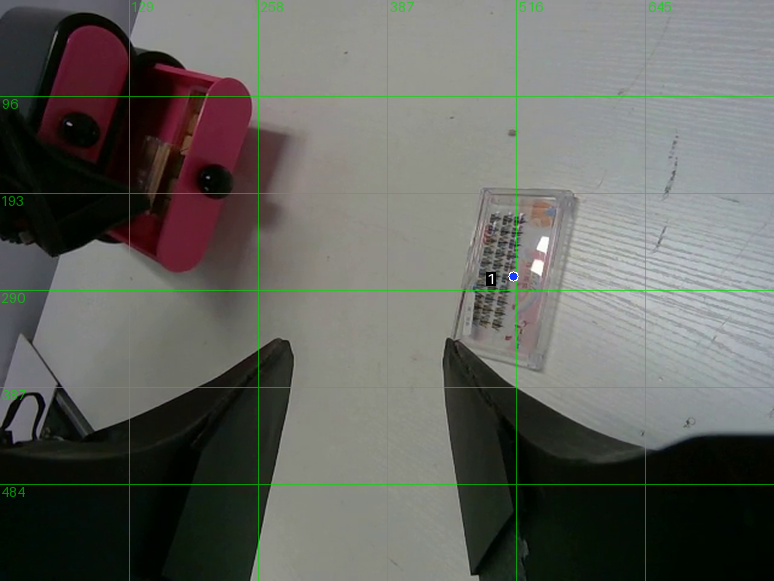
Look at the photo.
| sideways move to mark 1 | 92mm right. |
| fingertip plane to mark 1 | 137mm. |
